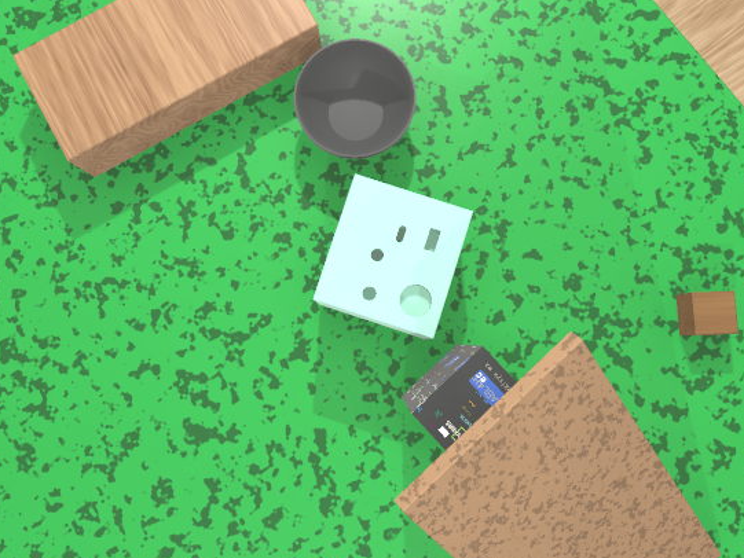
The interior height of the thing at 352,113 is 3.7 centimetres.
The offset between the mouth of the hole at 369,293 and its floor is 1.1 centimetres.
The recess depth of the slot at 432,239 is 1.2 centimetres.
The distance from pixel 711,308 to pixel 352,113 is 27.0 centimetres.
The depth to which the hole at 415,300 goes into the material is 0.6 centimetres.
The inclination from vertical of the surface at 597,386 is 51 degrees.
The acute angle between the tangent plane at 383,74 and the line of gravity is 34 degrees.
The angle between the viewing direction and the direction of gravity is 4 degrees.
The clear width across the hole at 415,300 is 1.9 centimetres.
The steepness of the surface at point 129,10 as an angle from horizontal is 0 degrees.
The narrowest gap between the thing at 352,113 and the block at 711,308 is 21.2 centimetres.
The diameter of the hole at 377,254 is 0.8 centimetres.
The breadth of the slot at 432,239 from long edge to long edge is 0.7 centimetres.
